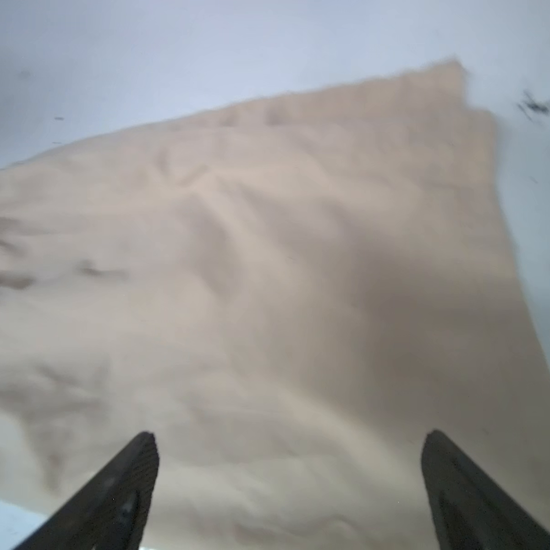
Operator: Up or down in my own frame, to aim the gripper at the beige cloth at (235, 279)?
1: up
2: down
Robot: 2: down
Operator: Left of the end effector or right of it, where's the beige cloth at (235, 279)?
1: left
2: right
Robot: 1: left
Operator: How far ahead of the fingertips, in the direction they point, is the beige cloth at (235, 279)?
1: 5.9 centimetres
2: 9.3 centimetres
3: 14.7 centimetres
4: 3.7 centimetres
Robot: 3: 14.7 centimetres
